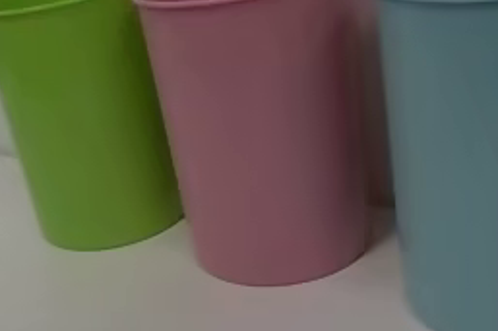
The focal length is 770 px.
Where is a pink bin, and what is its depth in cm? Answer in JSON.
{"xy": [256, 88], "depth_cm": 51.0}
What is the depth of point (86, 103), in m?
0.62
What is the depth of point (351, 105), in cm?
55.0
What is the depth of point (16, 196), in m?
0.84
